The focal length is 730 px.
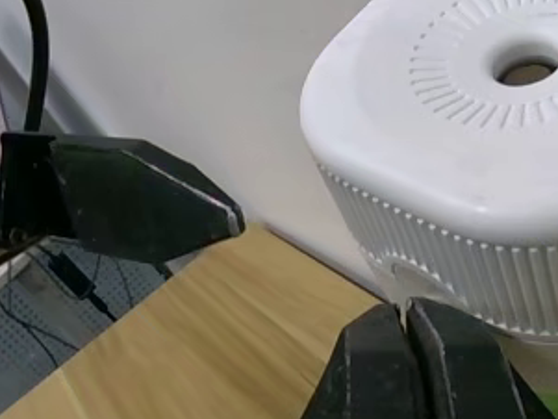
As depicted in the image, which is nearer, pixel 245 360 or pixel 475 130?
pixel 475 130

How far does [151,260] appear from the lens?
15.8 cm

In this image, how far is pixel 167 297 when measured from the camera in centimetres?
53.5

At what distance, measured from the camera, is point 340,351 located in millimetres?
78

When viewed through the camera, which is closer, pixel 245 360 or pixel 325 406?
pixel 325 406

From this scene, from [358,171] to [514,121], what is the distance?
2.1 centimetres

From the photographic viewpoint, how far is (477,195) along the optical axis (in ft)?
0.269

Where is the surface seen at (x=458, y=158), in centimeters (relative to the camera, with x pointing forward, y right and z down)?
(8.7, 2.2, -0.6)

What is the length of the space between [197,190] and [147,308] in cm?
41.2

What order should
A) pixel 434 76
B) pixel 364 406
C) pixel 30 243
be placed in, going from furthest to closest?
pixel 30 243
pixel 434 76
pixel 364 406

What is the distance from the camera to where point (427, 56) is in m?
0.102

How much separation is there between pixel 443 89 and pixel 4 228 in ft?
0.397

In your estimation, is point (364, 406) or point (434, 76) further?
point (434, 76)

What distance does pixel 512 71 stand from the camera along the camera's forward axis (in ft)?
0.323

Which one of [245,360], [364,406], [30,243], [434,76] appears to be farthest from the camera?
[245,360]

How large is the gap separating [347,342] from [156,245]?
84mm

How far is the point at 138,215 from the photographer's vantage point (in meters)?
0.154

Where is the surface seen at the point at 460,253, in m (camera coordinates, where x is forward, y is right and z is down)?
(0.086, 0.022, 0.005)

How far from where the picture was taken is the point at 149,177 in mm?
147

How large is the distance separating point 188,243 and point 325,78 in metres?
0.055

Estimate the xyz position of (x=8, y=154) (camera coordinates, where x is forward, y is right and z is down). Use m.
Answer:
(0.169, -0.061, -0.012)

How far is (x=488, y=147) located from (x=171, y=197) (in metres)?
0.075

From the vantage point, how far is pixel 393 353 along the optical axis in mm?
75
